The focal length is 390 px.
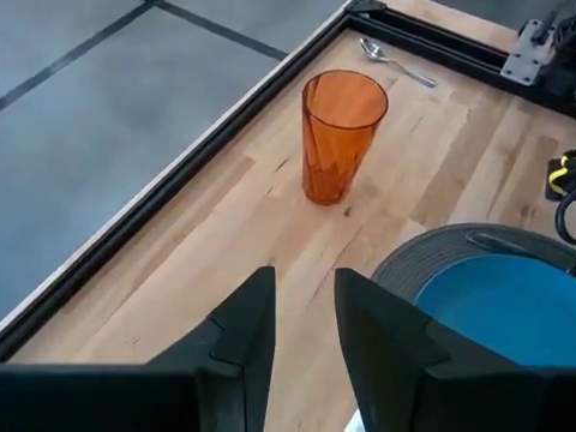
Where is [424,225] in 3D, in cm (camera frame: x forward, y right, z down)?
(52.7, 18.0, 1.2)

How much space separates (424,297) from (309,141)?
8.97 inches

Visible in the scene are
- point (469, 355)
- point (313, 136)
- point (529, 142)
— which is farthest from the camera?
point (529, 142)

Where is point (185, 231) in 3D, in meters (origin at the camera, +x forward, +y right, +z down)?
(0.501, -0.135, 0.020)

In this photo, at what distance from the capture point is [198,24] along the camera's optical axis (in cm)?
214.3

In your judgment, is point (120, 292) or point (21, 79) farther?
point (21, 79)

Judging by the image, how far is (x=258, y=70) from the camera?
77.30 inches

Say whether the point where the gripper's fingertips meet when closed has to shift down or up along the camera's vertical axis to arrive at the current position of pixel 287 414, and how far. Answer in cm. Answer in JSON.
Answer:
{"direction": "down", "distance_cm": 18.3}

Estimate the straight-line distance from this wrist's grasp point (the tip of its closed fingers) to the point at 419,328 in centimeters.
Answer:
4.3

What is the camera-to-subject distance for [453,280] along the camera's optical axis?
478mm

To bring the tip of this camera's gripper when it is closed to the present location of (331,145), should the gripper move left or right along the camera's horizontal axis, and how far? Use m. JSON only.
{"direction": "right", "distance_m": 0.043}

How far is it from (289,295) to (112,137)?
1502 millimetres

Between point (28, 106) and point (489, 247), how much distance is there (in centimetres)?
199.9

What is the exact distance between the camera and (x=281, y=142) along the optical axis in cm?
59.2

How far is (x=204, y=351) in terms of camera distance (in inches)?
2.38

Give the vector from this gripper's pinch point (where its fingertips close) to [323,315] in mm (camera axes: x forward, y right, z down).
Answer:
(343, 36, 95)

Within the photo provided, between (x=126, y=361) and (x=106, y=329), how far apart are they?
0.152ft

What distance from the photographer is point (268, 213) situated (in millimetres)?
523

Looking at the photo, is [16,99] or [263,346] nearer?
[263,346]

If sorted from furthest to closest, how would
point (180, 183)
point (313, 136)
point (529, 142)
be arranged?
point (529, 142) → point (180, 183) → point (313, 136)

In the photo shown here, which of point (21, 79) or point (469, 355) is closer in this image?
point (469, 355)

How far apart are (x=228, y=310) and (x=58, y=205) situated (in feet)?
5.404

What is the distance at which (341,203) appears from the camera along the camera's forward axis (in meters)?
0.538

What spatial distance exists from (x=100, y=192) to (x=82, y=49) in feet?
3.163

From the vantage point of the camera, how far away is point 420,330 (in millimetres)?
70

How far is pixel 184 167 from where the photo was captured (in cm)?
54.0

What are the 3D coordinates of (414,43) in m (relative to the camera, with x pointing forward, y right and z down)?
(0.719, 0.229, -0.313)
